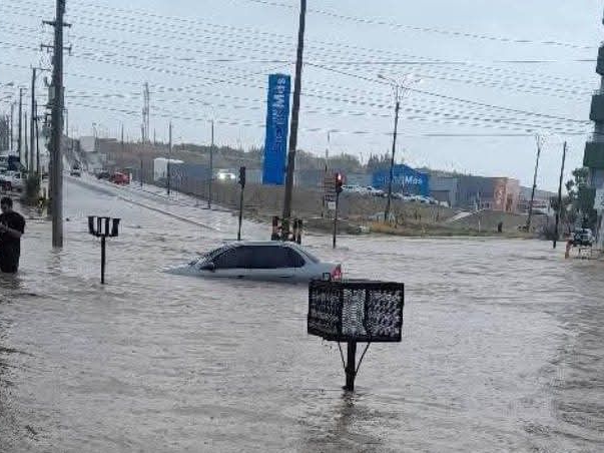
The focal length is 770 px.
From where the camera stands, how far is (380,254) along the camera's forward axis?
3588 centimetres

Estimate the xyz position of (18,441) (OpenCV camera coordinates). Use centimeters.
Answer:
(-219, 166, 595)

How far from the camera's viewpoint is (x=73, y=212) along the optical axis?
4824 cm

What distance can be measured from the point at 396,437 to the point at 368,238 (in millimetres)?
42709

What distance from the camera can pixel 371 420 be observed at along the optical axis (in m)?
7.58

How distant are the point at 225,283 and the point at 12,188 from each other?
4658 centimetres

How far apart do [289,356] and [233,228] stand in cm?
3724

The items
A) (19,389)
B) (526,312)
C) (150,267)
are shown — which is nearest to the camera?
(19,389)

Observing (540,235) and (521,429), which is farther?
(540,235)

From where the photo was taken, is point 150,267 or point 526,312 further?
point 150,267

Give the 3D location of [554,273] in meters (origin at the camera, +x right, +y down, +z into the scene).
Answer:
(10.56, 1.95, 32.11)

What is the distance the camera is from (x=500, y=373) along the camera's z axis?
34.6 ft

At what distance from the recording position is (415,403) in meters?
8.47

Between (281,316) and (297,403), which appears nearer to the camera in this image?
(297,403)

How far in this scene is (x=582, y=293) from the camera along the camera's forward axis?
24.3 m

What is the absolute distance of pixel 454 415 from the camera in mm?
8027

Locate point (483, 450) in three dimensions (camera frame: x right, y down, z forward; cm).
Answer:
(162, 200, 687)

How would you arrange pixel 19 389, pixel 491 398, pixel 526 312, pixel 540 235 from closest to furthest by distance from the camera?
1. pixel 19 389
2. pixel 491 398
3. pixel 526 312
4. pixel 540 235

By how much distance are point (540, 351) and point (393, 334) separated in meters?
5.38

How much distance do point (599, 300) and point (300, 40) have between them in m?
15.7

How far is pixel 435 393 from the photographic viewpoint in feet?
29.6

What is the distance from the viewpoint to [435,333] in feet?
45.2

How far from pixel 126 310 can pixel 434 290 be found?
10.9 metres
